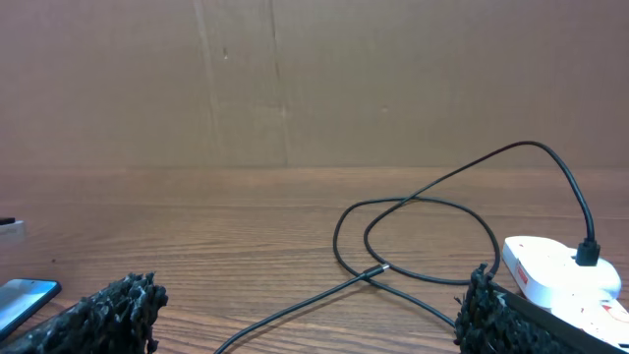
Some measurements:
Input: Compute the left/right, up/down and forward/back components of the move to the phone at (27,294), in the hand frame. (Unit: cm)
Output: 32.8 centimetres left, 20.3 centimetres down, 19.9 centimetres forward
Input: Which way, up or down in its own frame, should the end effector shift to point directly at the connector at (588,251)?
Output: down
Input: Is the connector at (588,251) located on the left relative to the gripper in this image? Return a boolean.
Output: false
